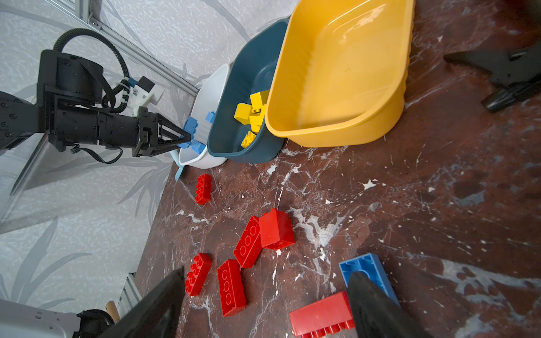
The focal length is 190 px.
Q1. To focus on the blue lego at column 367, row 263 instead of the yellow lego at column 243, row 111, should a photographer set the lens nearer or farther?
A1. Nearer

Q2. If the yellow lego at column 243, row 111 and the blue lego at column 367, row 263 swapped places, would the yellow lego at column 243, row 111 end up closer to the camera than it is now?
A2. Yes

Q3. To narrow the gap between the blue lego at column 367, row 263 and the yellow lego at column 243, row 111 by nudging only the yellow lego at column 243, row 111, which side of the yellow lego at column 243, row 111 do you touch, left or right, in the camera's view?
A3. Left

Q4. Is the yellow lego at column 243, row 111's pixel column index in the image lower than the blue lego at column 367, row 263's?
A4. Yes

